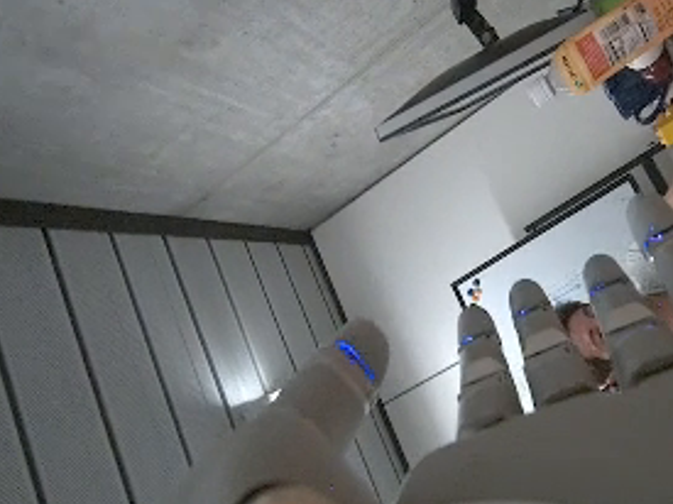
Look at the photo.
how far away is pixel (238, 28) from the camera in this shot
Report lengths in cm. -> approximately 144.2 centimeters
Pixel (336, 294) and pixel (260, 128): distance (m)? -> approximately 1.019 meters
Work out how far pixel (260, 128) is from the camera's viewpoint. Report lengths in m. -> approximately 1.854 meters
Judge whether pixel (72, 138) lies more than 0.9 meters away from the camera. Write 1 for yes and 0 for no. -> 1
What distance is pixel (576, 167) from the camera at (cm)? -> approximately 210.0 centimeters
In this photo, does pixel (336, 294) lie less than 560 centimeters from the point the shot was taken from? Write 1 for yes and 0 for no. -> 1
